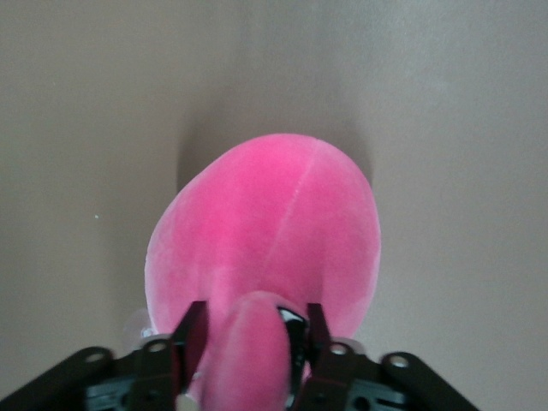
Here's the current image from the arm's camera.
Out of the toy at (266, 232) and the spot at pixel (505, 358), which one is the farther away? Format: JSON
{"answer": "spot at pixel (505, 358)"}
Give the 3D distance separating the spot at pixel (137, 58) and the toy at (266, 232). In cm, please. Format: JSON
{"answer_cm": 20.2}
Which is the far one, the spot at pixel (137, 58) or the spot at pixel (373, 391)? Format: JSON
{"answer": "spot at pixel (137, 58)"}
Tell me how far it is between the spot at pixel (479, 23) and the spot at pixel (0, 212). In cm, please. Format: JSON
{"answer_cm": 46.0}
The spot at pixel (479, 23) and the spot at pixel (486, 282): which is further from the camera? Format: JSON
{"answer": "spot at pixel (486, 282)"}
